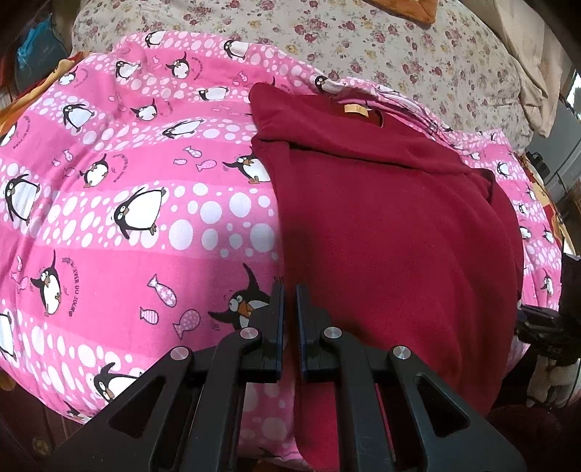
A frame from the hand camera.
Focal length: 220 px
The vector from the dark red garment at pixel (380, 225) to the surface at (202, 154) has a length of 7.3 inches.
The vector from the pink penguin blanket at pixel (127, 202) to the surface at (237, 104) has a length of 9.5 inches.
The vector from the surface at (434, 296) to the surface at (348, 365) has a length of 5.5 inches.
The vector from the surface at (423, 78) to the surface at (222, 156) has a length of 20.7 inches.
